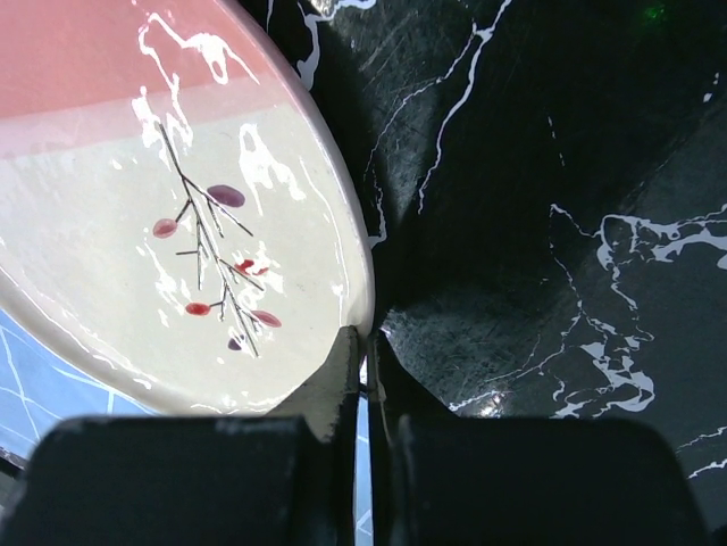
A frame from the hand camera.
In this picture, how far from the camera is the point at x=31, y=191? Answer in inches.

6.5

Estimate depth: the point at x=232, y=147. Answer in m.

0.127

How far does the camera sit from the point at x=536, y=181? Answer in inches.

4.5

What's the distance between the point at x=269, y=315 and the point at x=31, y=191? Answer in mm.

103

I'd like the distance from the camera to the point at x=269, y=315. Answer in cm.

15.9

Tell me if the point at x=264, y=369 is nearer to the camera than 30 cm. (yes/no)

yes

